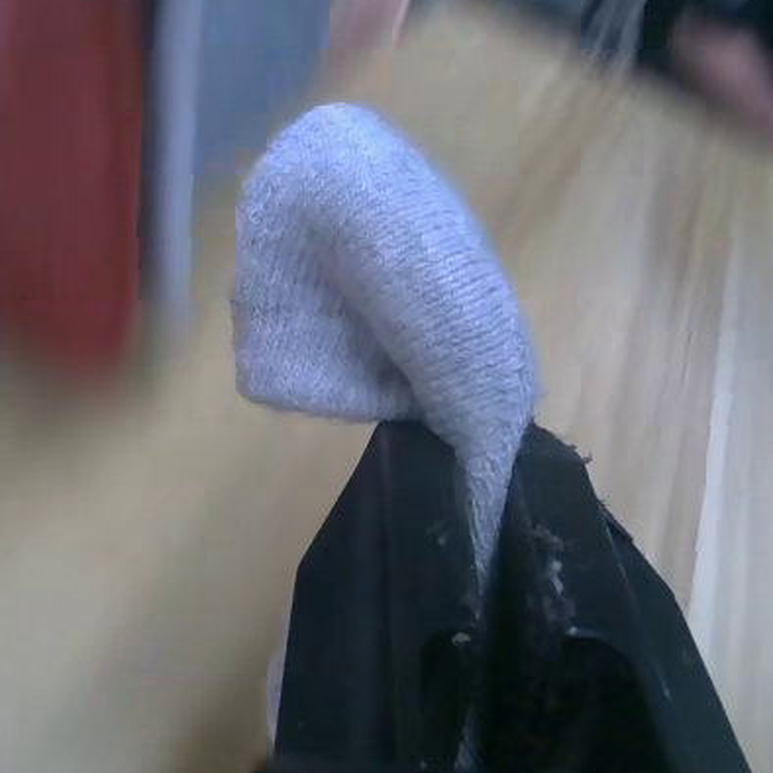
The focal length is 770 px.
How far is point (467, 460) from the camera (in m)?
0.07
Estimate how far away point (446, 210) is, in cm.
7.8
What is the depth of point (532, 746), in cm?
6.5
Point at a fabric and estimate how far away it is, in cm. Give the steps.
Position in the image: (373, 301)
Edges: (241, 202), (526, 423)
Size in pixels = sqrt((526 - 241)^2 + (423 - 202)^2) = 361 px
True size ≈ 3.9 cm
Distance = focal length * true size / size in pixels = 770 * 3.9 / 361 = 8.3 cm
